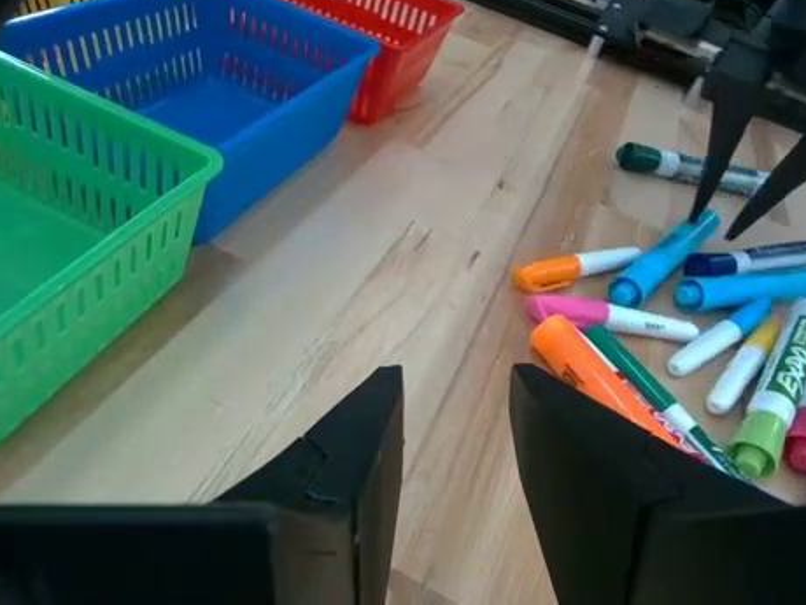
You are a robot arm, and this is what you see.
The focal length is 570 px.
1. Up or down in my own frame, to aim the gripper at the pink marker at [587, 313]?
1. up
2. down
2.
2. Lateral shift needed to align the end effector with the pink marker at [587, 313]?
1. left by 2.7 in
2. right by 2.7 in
2.
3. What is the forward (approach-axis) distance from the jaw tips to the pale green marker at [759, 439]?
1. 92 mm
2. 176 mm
1.
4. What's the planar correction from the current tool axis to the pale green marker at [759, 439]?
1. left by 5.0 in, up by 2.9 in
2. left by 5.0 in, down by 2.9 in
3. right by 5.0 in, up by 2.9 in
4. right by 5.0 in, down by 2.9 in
4.
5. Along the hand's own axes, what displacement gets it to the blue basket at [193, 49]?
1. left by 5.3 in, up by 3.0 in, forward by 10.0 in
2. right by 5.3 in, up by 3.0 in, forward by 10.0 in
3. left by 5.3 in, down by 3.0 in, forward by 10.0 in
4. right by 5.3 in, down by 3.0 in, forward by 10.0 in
1.
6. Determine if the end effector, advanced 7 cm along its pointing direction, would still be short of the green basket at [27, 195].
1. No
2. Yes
2.
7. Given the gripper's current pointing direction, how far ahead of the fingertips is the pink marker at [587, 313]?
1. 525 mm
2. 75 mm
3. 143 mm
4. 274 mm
3.
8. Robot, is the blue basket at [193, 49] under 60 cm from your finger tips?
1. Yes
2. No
1.
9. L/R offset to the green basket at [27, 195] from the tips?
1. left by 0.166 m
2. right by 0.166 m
1.
